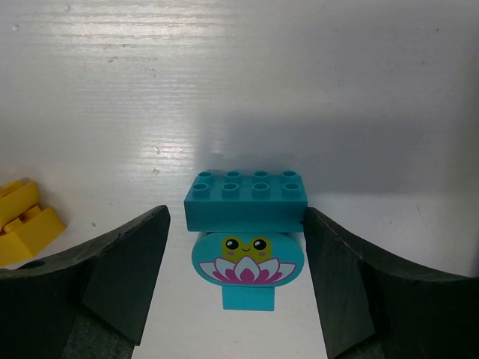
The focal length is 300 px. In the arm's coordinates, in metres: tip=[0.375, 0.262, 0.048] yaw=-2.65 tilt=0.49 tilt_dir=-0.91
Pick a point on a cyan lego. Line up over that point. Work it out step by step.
Cyan lego: pixel (245, 200)
Where the gripper would land: (236, 210)
Error right in the picture ≈ 0.005 m
Error up in the picture ≈ 0.005 m
Picture right, in the arm's axes = (cos(yaw), sin(yaw)) = (cos(-2.65), sin(-2.65)) = (-0.882, -0.472)
Picture up, in the arm's axes = (-sin(yaw), cos(yaw)) = (0.472, -0.882)
Move = error right × picture right + error up × picture up = 0.005 × (-0.882, -0.472) + 0.005 × (0.472, -0.882) = (-0.002, -0.007) m
Goal = tip + move = (0.375, 0.262) + (-0.002, -0.007) = (0.373, 0.255) m
Distance to move = √((-0.002)² + (-0.007)²) = 0.007 m
Lined up before moving (within 0.02 m)? 0.007 < 0.02, so yes
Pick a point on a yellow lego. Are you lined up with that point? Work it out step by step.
Yellow lego: pixel (22, 221)
Where the gripper would land: (236, 210)
Error right in the picture ≈ -0.136 m
Error up in the picture ≈ -0.019 m
Picture right, in the arm's axes = (cos(yaw), sin(yaw)) = (cos(-2.65), sin(-2.65)) = (-0.882, -0.472)
Picture up, in the arm's axes = (-sin(yaw), cos(yaw)) = (0.472, -0.882)
Move = error right × picture right + error up × picture up = -0.136 × (-0.882, -0.472) + (-0.019) × (0.472, -0.882) = (0.111, 0.081) m
Goal = tip + move = (0.375, 0.262) + (0.111, 0.081) = (0.486, 0.343) m
Distance to move = √(0.111² + 0.081²) = 0.137 m
Lined up (within 0.02 m)? 0.137 ≥ 0.02, so no
